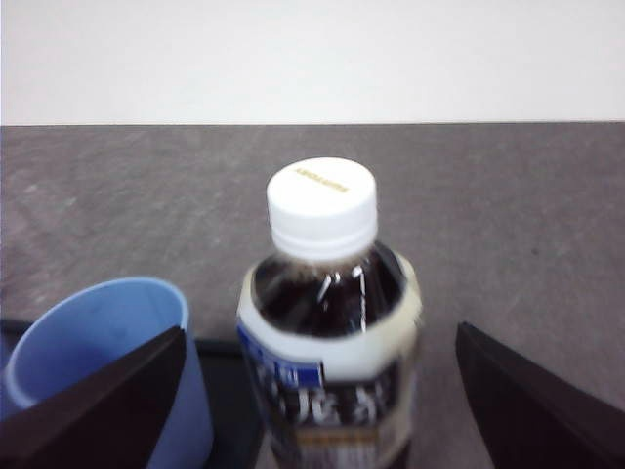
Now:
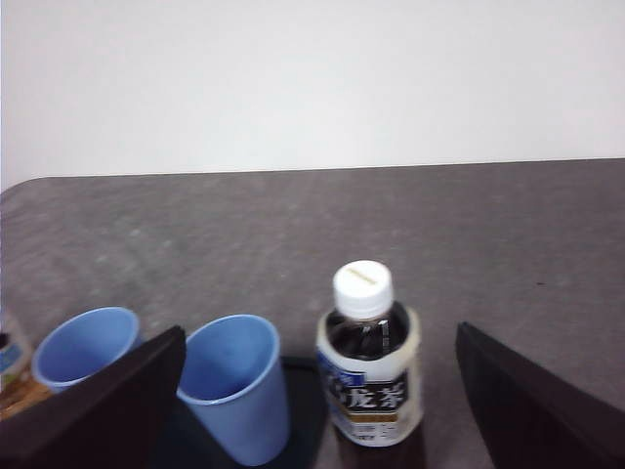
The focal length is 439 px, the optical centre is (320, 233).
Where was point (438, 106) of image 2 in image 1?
[411, 50]
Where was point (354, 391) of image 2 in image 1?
[304, 397]
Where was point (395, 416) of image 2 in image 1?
[374, 436]
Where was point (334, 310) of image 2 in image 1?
[270, 253]
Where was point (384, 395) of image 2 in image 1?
[356, 403]
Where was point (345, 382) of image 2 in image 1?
[286, 381]
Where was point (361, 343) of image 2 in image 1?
[318, 310]
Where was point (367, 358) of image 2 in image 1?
[328, 336]
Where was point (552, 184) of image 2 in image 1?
[536, 144]
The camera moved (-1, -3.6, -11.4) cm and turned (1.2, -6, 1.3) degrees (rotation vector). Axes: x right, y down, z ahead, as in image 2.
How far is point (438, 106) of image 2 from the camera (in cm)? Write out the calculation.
Same point in image 1: (411, 50)
Lens distortion: small
Corrected for the turn = (411, 50) rotated by (-1.2, 6, -1.3) degrees = (455, 53)
Shift in y = 53 - 106 = -53 px
Pixels from centre = 53 - 233 = -180 px
Depth = (focal length · move down - pixels from centre · move ahead) / shift = (439 · (-3.6) - (-180) · (-11.4)) / (-53) = (-1580.4 - 2052) / (-53) = -3632.4 / (-53) = 68.5 cm
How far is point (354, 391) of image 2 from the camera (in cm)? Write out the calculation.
Same point in image 1: (304, 397)
Lens distortion: small
Corrected for the turn = (304, 397) rotated by (-1.2, 6, -1.3) degrees = (354, 408)
Shift in y = 408 - 391 = 17 px
Pixels from centre = 408 - 233 = 175 px
Depth = (focal length · move down - pixels from centre · move ahead) / shift = (439 · (-3.6) - 175 · (-11.4)) / 17 = (-1580.4 - (-1995)) / 17 = 414.6 / 17 = 24.4 cm
